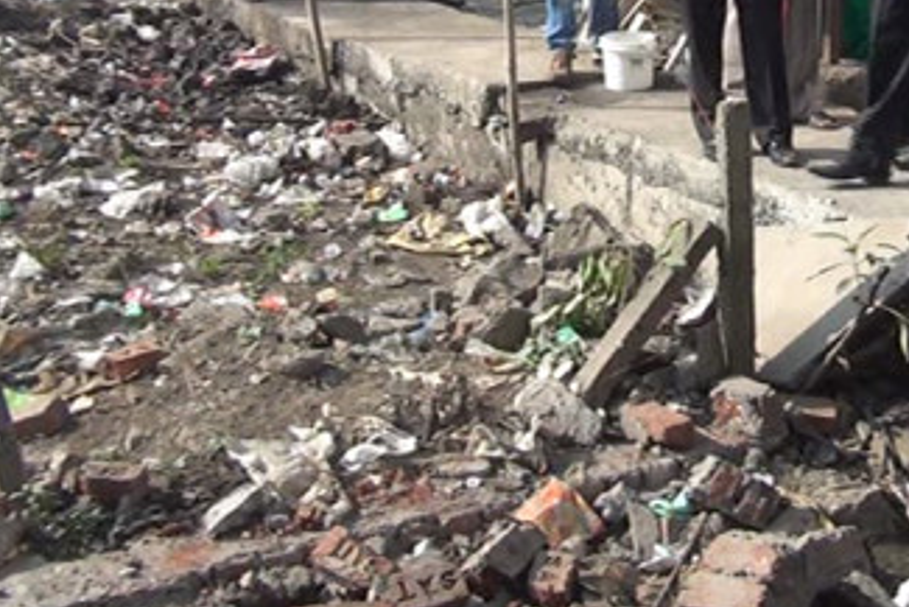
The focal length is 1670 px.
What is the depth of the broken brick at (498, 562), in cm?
412.9
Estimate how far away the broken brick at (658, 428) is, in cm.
477.0
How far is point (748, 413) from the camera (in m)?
4.859
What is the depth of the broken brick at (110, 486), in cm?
439.1
